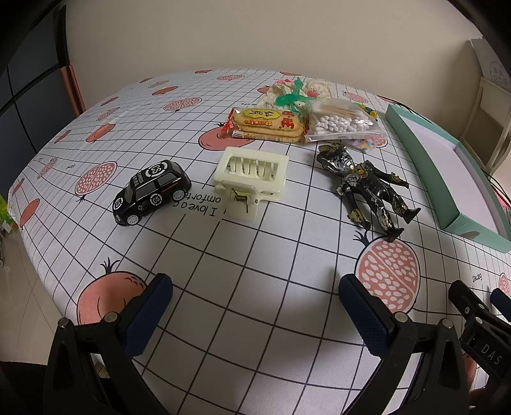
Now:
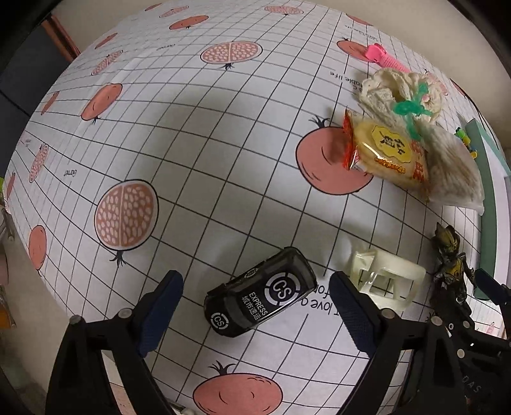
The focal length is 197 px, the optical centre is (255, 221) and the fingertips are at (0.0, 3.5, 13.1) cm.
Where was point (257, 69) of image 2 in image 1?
[193, 109]
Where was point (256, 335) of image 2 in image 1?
[143, 231]
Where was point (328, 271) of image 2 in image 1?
[206, 186]
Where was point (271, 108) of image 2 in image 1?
[193, 123]
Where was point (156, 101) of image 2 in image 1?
[132, 129]
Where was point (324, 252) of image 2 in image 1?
[205, 176]
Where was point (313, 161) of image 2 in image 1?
[209, 139]
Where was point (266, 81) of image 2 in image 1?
[196, 113]
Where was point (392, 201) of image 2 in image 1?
[273, 148]
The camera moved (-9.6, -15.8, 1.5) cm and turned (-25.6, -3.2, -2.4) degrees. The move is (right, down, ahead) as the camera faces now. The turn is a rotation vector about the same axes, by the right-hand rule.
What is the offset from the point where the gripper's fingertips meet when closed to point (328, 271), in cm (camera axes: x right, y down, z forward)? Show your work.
Match in image 1: (206, 186)
Lens distortion: small
Without the rotation = (206, 186) rotated by (25.6, 3.2, 2.4) degrees = (213, 78)
Parallax in y = 78 - 271 = -193 px
Pixels from centre = 78 - 221 = -143 px
Depth = (focal length · move down - pixels from centre · move ahead) / parallax = (197 · (-15.8) - (-143) · 1.5) / (-193) = (-3112.6 - (-214.5)) / (-193) = -2898.1 / (-193) = 15.0 cm
Right of the camera ≈ 5.9 cm
Down from the camera ≈ 4.1 cm
From the fingertips = (right, down, depth) - fingertips = (5.9, 4.1, 15.0) - (0.0, 3.5, 13.1) = (5.9, 0.6, 1.9) cm
Would the fingertips close on that exact spot? no
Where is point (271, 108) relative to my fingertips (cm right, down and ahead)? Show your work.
Match in image 1: (193, 123)
Lens distortion: too large to triangulate
Estimated depth ≈ 17.7 cm
Right of the camera ≈ 1.7 cm
Down from the camera ≈ -11.6 cm
From the fingertips = (right, down, depth) - fingertips = (1.7, -11.6, 17.7) - (0.0, 3.5, 13.1) = (1.7, -15.1, 4.6) cm
Would the fingertips close on that exact spot? no
